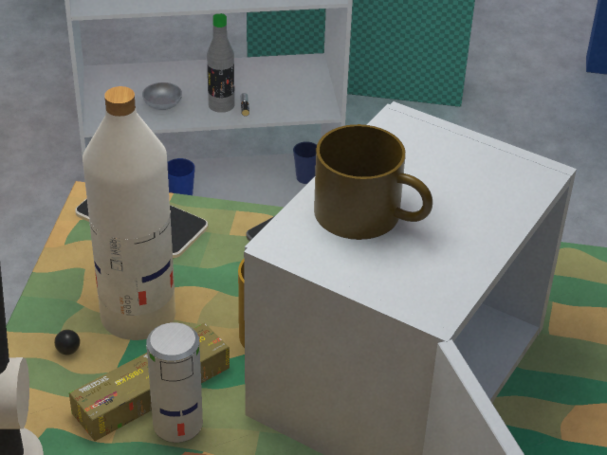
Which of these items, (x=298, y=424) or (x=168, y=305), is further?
(x=168, y=305)

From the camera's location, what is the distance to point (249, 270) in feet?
4.02

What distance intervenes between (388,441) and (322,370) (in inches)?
3.82

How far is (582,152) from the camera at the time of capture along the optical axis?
10.768 feet

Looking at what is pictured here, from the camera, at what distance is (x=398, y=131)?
4.482 feet

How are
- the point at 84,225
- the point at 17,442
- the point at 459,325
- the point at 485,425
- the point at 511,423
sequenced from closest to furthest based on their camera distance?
the point at 485,425 < the point at 459,325 < the point at 17,442 < the point at 511,423 < the point at 84,225

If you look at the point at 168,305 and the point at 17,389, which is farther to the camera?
the point at 168,305

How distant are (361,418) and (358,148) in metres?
0.27

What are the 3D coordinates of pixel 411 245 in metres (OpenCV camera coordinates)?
(0.104, 0.018, 1.226)

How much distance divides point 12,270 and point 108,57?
2.923 ft

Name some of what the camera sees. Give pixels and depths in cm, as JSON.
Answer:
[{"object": "ball", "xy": [66, 342], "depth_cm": 141.1}, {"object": "can", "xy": [174, 381], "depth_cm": 127.1}]

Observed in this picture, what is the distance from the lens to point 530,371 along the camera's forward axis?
1429 millimetres

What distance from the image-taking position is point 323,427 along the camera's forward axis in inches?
51.36

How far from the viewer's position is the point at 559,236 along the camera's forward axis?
53.99 inches

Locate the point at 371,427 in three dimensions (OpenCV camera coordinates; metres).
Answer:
(0.068, 0.200, 1.261)

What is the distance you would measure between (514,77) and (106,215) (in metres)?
2.38

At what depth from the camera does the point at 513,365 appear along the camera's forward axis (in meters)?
1.42

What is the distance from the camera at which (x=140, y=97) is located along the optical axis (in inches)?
113.71
